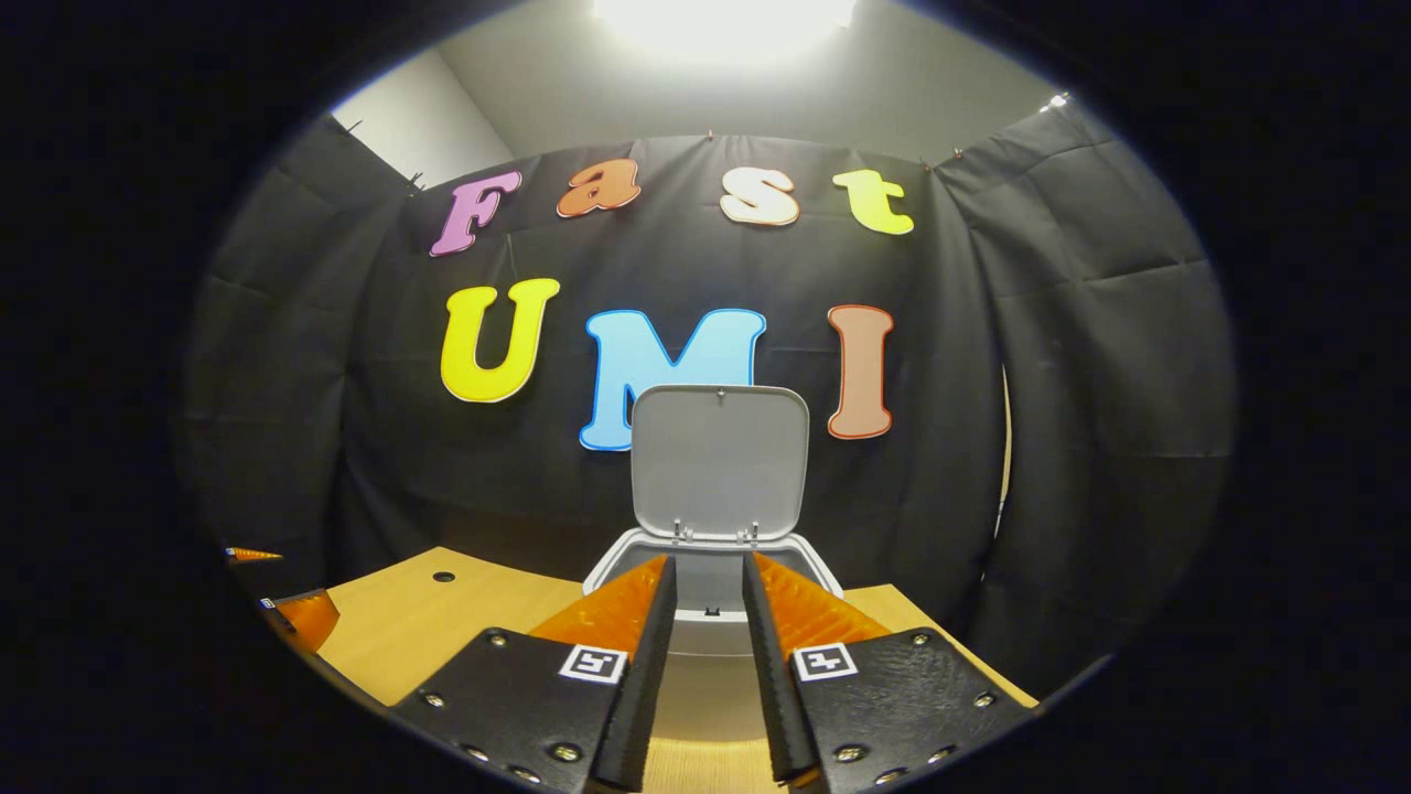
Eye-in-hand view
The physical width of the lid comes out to 8 inches.
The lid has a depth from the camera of 15 inches.
